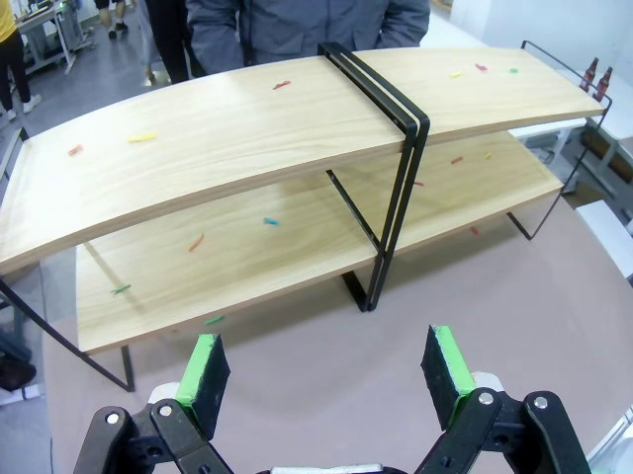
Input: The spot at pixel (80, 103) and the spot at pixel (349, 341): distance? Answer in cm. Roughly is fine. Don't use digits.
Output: Two hundred eighty-eight centimetres.
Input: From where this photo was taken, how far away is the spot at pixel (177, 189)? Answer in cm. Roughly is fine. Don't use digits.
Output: Twenty-seven centimetres.
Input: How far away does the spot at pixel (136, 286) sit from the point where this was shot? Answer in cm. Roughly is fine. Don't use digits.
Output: Forty-two centimetres.
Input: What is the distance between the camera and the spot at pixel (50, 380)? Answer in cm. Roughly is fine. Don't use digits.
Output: Forty-seven centimetres.
